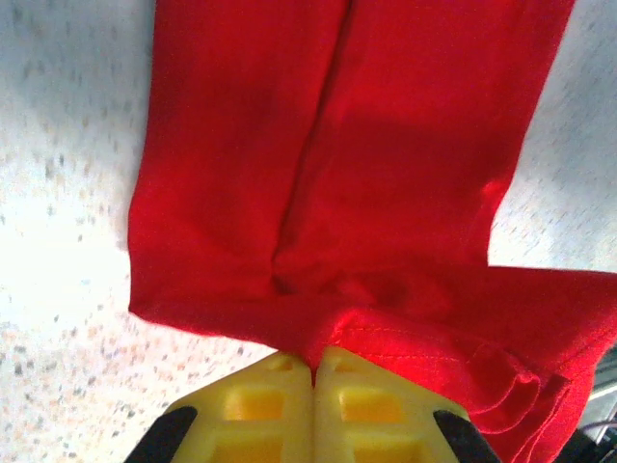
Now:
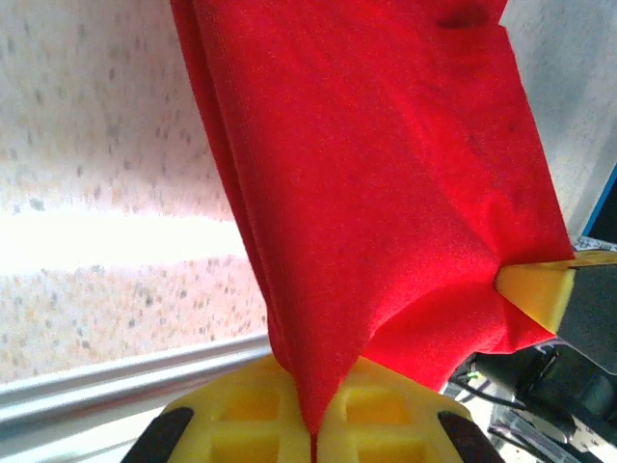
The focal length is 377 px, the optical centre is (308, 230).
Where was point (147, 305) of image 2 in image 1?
[130, 416]
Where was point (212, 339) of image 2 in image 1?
hidden
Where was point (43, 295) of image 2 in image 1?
[30, 419]
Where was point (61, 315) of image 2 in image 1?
[48, 433]
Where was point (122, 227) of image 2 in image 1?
[100, 356]
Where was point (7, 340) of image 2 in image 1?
out of view
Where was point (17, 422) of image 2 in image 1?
out of view
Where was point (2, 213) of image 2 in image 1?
out of view
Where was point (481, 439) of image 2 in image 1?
on the gripper
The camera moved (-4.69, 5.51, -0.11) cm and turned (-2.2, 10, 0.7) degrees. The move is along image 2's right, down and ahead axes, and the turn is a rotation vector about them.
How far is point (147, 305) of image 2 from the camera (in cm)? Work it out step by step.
Same point in image 1: (130, 416)
Lens distortion: small
Corrected for the turn = (130, 416) rotated by (2.2, -10, -0.7) degrees = (48, 419)
Disparity in y = 419 - 305 = 114 px
Pixels from centre = 419 - 230 = 189 px
Depth = (focal length · move down - pixels from centre · move ahead) / disparity = (377 · 5.51 - 189 · (-0.11)) / 114 = (2077.27 - (-20.79)) / 114 = 2098.06 / 114 = 18.4 cm
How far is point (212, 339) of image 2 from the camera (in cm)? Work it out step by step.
Same point in image 1: hidden, so can't triangulate
Estimated depth ≈ 21.2 cm
